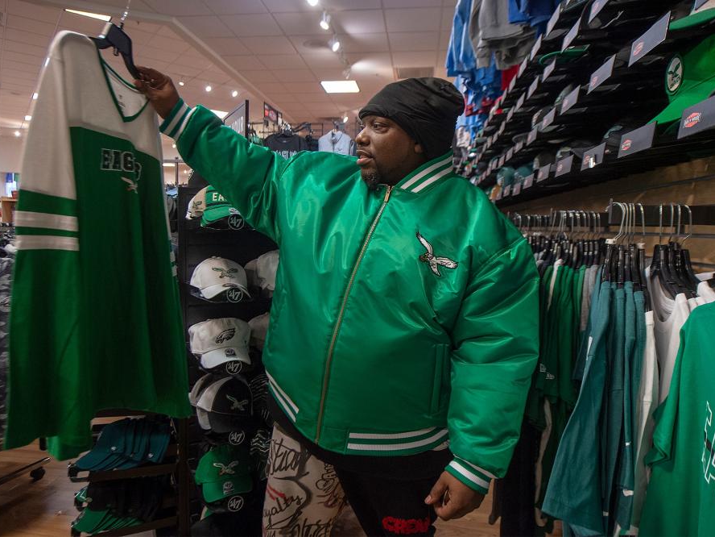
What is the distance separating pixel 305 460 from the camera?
129 cm

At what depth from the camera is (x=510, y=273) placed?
1.14 meters

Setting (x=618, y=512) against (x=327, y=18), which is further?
(x=327, y=18)

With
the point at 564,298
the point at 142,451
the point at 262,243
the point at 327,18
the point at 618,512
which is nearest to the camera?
the point at 618,512

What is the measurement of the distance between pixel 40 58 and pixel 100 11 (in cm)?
241

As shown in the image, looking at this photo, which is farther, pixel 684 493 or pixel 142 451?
pixel 142 451

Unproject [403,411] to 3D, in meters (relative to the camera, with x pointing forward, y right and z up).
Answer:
(1.17, 0.13, -0.39)

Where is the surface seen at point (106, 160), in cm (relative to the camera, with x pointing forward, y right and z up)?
(100, -60, 26)

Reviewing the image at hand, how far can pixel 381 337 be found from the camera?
114cm

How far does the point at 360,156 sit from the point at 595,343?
0.84 m

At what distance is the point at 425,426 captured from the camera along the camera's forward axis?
3.92 ft

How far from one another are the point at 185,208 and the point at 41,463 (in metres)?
1.97

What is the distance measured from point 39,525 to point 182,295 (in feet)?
4.84

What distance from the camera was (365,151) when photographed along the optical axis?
4.19 ft

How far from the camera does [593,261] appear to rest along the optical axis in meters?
1.42

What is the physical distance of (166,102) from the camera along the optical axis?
3.80 ft

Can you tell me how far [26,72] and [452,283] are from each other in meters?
9.04

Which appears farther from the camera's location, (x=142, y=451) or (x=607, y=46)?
(x=142, y=451)

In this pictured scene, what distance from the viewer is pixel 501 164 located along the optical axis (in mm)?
2898

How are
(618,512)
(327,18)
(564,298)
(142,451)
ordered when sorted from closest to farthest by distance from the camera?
(618,512)
(564,298)
(142,451)
(327,18)

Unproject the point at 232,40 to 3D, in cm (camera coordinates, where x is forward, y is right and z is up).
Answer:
(599, -177, 321)

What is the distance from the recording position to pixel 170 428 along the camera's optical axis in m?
2.09

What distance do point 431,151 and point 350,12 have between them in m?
4.82
